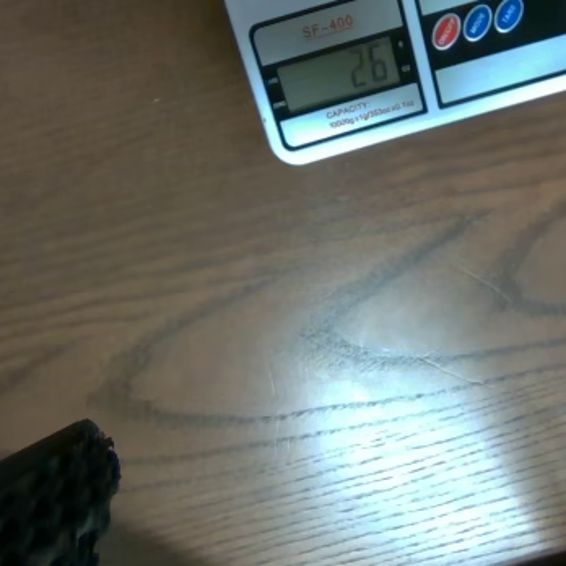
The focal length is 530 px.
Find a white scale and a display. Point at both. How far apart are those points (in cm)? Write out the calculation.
White scale: pixel (383, 59), depth ≈ 23.4 cm
Display: pixel (353, 70), depth ≈ 23.4 cm
Gap in the image plane ≈ 1.4 cm
Depth gap = 23.4 − 23.4 = 0.0 cm
Distance = √(gap in the image plane² + depth gap²) = √(1.4² + 0.0²) = 1.4 cm
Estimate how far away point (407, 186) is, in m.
0.262
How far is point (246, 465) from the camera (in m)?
0.282
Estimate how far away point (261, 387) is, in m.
0.275
